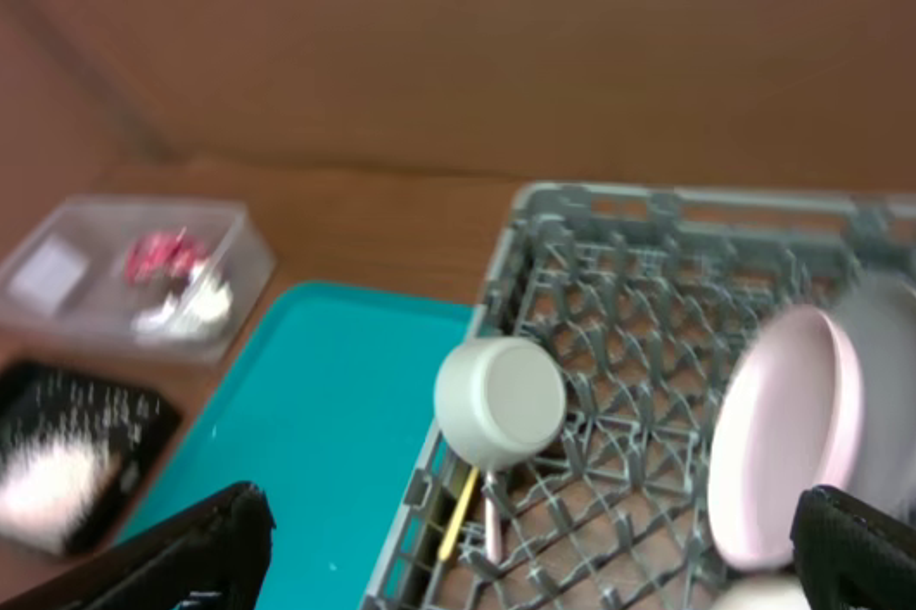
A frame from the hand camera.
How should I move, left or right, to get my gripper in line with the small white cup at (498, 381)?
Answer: left
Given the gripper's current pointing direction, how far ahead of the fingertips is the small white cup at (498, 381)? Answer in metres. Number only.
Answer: 0.316
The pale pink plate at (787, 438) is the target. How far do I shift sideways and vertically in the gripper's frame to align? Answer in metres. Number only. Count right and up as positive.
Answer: (0.194, -0.196)
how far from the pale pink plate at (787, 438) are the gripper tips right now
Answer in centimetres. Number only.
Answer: 39.0
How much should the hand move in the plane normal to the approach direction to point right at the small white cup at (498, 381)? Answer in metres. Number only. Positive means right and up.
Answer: (-0.028, -0.171)
